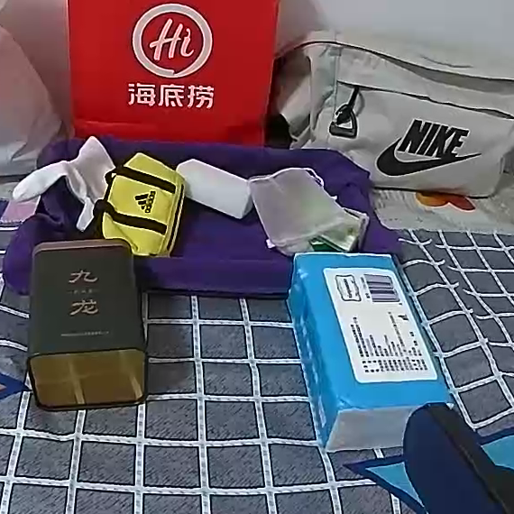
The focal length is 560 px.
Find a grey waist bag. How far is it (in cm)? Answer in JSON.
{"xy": [422, 121], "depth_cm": 60.2}
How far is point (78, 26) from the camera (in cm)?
56.1
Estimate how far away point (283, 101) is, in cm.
64.9
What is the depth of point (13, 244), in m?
0.47
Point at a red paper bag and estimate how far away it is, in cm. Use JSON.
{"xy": [172, 12], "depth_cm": 54.8}
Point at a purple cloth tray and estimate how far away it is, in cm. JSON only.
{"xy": [202, 263], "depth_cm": 46.7}
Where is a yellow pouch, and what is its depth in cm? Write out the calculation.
Position in the image: (142, 198)
Edge pixels: (105, 194), (180, 217)
Apparent size = √((180 − 105)² + (217 − 194)²) = 78 px
True size ≈ 7.3 cm
Depth = focal length × true size / apparent size = 560 × 7.3 / 78 = 52.4 cm
